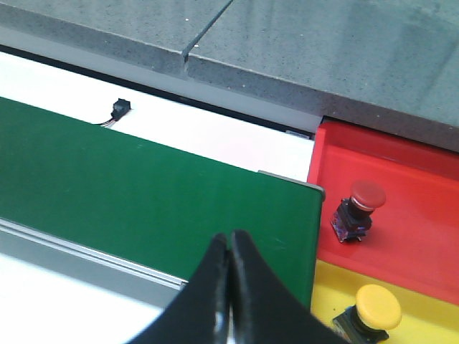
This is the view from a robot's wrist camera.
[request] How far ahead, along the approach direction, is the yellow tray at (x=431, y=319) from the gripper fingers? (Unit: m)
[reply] approx. 0.192 m
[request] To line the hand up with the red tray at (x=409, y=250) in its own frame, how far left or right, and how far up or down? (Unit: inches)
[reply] right by 8.5 in; down by 7.1 in
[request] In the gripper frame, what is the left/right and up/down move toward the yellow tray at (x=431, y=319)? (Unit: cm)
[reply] right by 20.7 cm; down by 20.9 cm
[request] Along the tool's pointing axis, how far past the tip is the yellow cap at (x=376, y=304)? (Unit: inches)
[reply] approx. 5.6 in
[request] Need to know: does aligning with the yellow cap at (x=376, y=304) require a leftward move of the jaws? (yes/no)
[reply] no
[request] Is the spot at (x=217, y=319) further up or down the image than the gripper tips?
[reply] down
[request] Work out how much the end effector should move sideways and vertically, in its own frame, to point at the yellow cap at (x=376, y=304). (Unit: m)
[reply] right by 0.121 m; down by 0.145 m
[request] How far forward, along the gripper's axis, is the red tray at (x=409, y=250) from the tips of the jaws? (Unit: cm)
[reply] approx. 27.2 cm
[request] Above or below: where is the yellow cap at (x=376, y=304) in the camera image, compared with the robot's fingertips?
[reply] below
